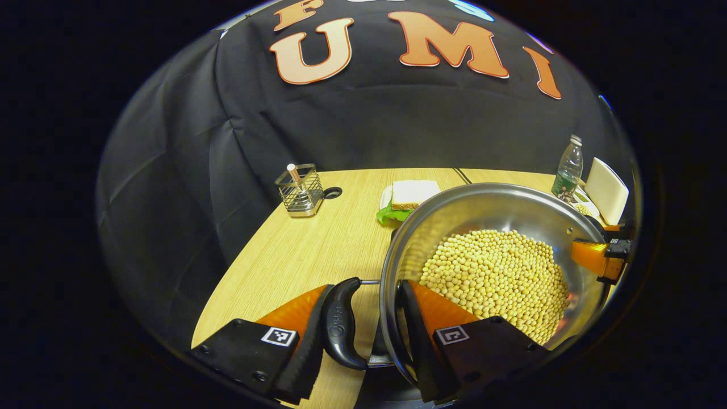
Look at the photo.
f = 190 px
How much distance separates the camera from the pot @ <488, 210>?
Approx. 19.2 cm.
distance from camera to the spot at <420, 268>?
Approx. 17.5 cm.
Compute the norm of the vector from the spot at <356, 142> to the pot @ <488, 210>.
Approx. 49.0 cm.
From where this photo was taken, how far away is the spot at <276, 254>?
Approx. 40.4 cm.
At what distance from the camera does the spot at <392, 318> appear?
Approx. 9.1 cm.
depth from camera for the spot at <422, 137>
Approx. 52.2 cm.
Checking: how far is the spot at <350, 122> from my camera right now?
Approx. 52.0 cm.
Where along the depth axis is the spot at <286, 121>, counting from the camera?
Approx. 52.9 cm.
